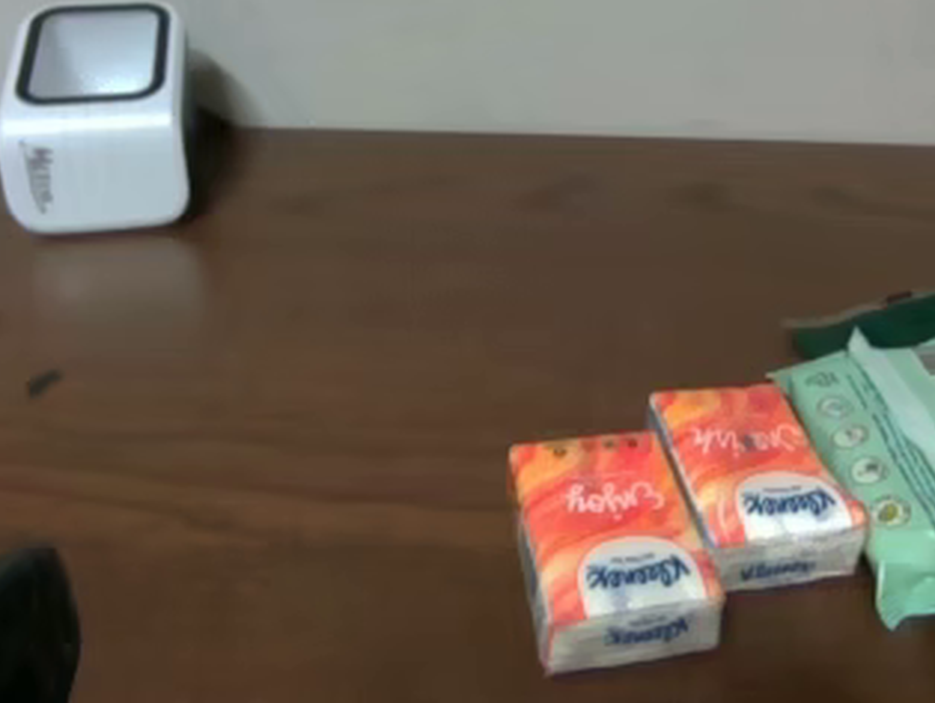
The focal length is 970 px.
The orange pack at (623, 582): how wide?
about 5.2cm
Let me know the length of the orange pack at (623, 582).
about 7.3cm
